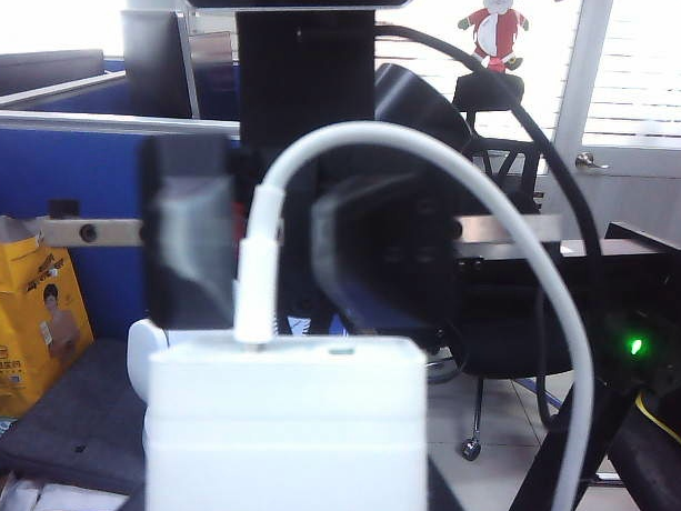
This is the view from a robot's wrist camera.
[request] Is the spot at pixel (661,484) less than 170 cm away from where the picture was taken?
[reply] yes
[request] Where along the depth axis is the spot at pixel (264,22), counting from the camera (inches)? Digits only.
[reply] 6.5
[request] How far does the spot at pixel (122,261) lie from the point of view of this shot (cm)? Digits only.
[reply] 83.7
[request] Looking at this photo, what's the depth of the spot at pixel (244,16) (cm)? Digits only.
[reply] 16.3
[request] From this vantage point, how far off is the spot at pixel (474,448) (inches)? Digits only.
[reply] 64.4
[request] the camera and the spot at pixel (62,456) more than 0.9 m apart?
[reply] no
